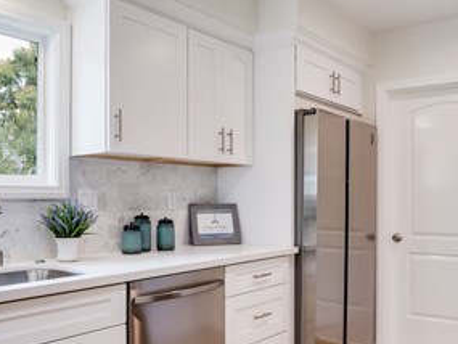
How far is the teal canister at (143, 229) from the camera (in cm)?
278.5
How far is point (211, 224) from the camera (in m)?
3.154
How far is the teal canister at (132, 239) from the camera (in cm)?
269.7
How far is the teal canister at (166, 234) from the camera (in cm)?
289.1
